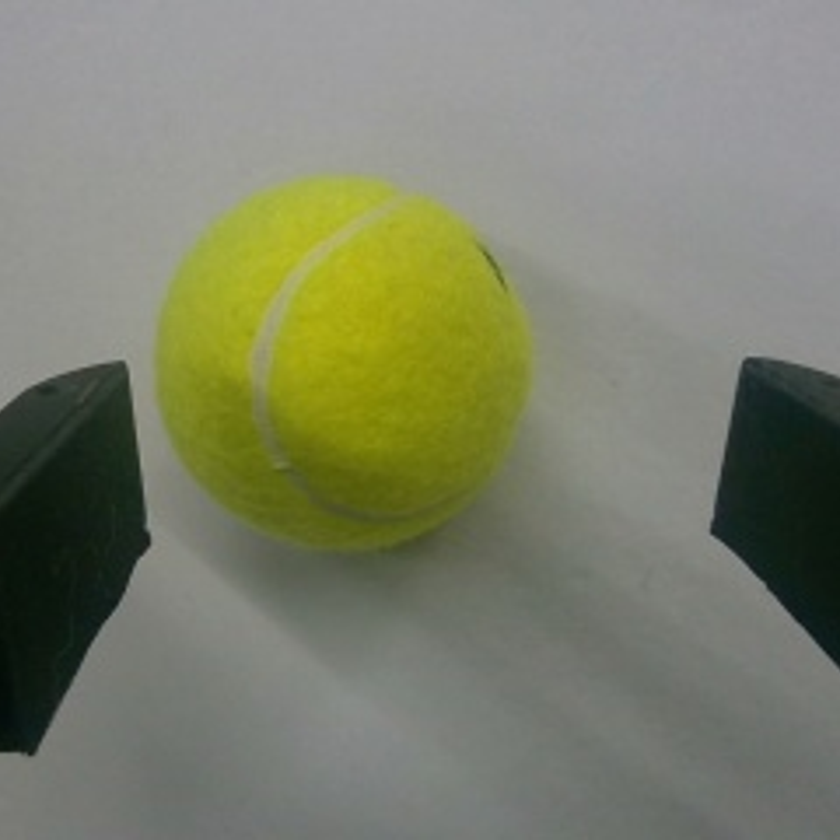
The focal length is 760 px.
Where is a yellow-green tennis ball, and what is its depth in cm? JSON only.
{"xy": [344, 341], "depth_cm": 10.6}
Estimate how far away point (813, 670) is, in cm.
12.8
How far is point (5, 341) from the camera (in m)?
0.199
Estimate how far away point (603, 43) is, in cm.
20.6
